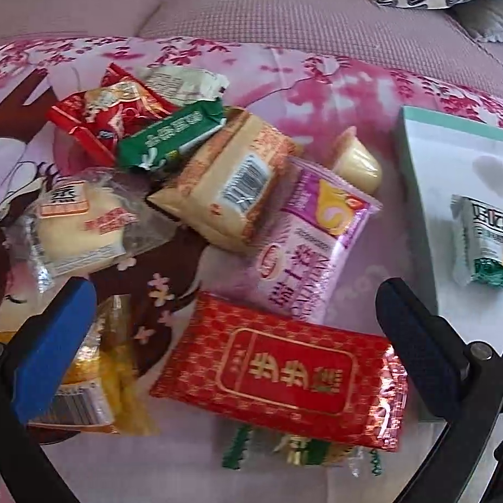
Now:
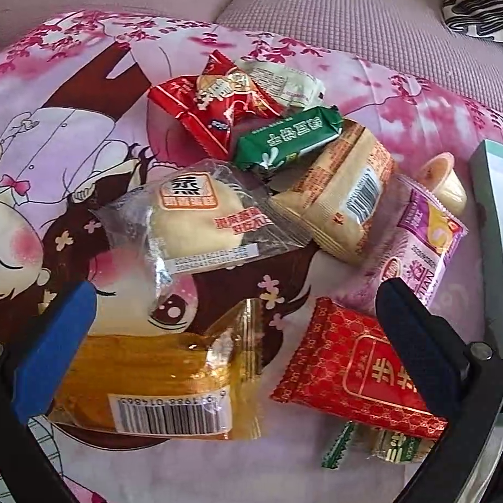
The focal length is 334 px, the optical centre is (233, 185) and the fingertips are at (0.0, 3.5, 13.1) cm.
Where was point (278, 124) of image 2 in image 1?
[157, 124]
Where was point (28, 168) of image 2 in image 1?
out of view
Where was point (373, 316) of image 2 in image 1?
[256, 309]
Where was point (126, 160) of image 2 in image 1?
[34, 178]
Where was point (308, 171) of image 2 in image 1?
[185, 165]
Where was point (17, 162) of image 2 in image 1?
out of view
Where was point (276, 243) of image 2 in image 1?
[145, 239]
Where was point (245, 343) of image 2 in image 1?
[118, 338]
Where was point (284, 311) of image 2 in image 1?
[174, 308]
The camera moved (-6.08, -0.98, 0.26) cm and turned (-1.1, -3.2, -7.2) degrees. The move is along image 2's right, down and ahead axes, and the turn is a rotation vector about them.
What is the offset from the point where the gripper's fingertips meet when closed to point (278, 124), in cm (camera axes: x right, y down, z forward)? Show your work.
Same point in image 1: (157, 124)
Lens distortion: small
Corrected for the turn = (157, 124) rotated by (1.1, 3.2, 7.2) degrees = (185, 110)
Disparity in x = 185 - 278 = -93 px
Pixels from centre = 185 - 233 = -48 px
Depth = (focal length * move right - pixels from centre * move ahead) / disparity = (334 * (-6.08) - (-48) * 0.26) / (-93) = (-2030.72 - (-12.48)) / (-93) = -2018.24 / (-93) = 21.7 cm
Right of the camera = (x - centre x) * depth / focal length = (278 - 233) * 21.7 / 334 = 2.9 cm
Down from the camera = (y - centre y) * depth / focal length = (124 - 185) * 21.7 / 334 = -4.0 cm
Offset = (right, down, depth) - fingertips = (2.9, -4.0, 21.7) - (0.0, 3.5, 13.1) = (2.9, -7.5, 8.6) cm
Between the fingers? no
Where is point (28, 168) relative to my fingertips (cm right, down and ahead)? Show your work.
Same point in image 1: out of view, so can't triangulate
Depth ~ 21.1 cm
Right of the camera ~ -15.1 cm
Down from the camera ~ -1.3 cm
Offset = (right, down, depth) - fingertips = (-15.1, -1.3, 21.1) - (0.0, 3.5, 13.1) = (-15.1, -4.8, 8.0) cm
Between the fingers? no
